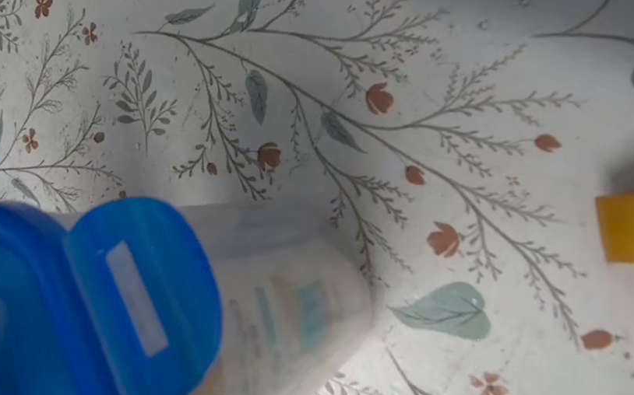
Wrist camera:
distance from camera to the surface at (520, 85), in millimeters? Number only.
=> 206
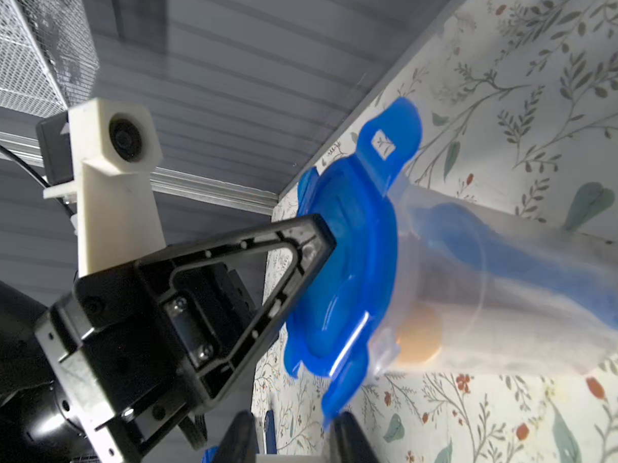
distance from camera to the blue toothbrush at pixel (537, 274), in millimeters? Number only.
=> 143
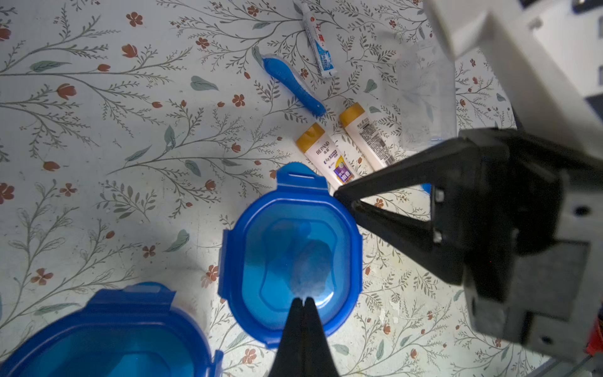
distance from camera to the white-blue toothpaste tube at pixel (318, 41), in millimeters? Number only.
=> 312
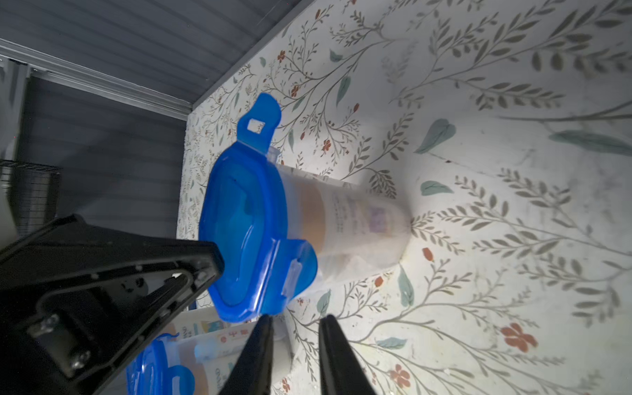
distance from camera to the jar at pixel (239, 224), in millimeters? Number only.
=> 117
